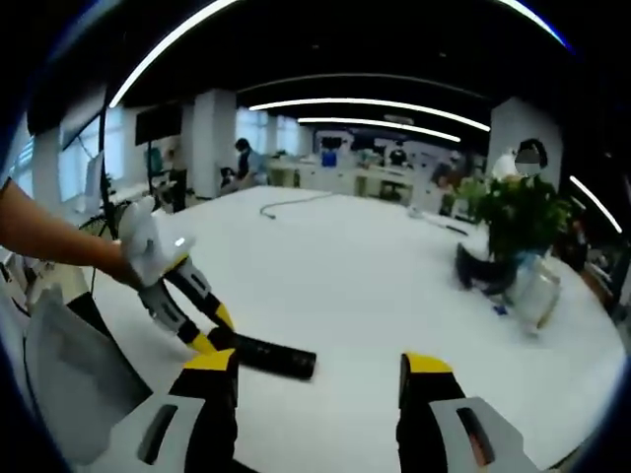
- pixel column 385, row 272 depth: 44cm
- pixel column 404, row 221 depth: 78cm
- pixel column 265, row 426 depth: 16cm
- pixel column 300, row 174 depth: 253cm
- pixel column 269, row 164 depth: 266cm
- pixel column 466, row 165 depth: 304cm
